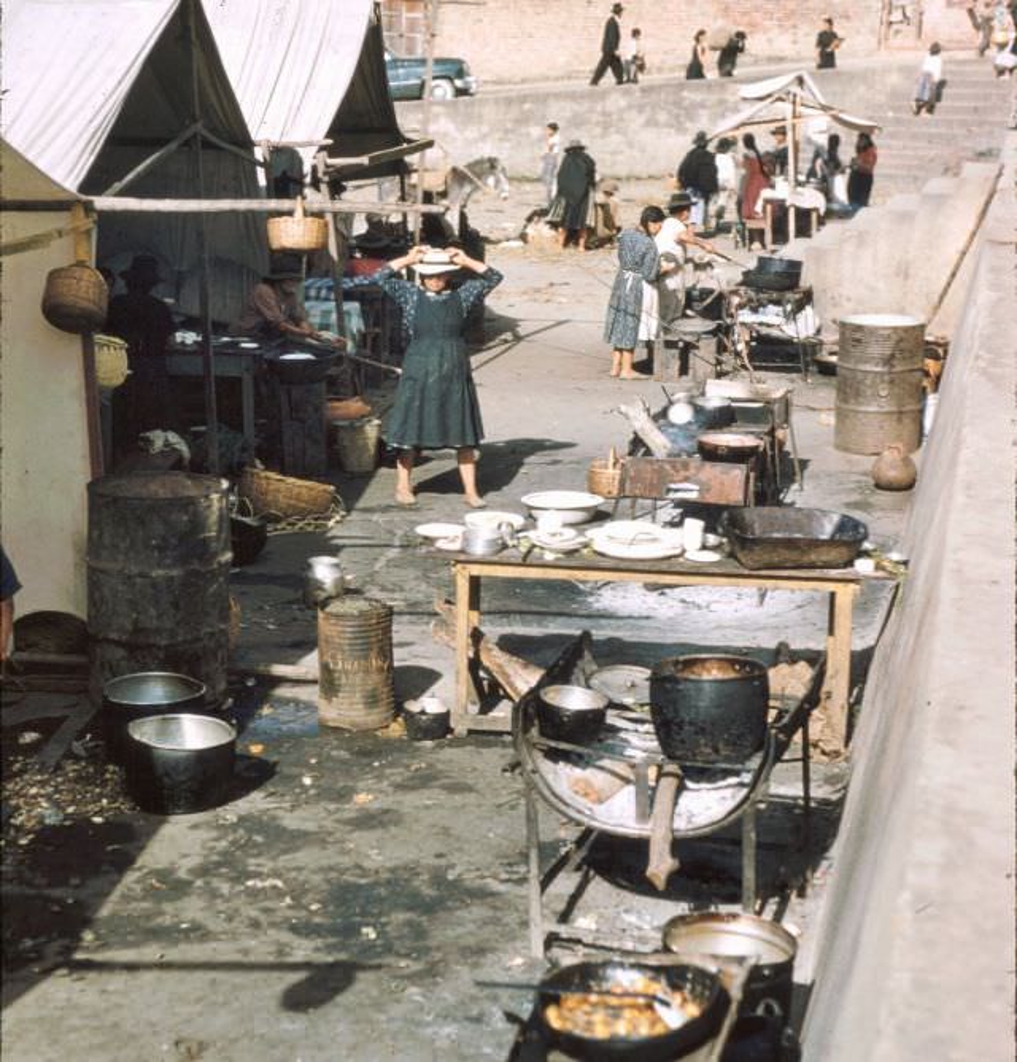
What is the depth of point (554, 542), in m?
8.605
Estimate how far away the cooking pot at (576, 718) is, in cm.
694.1
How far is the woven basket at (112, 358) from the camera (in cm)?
1096.9
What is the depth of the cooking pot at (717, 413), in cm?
1297.3
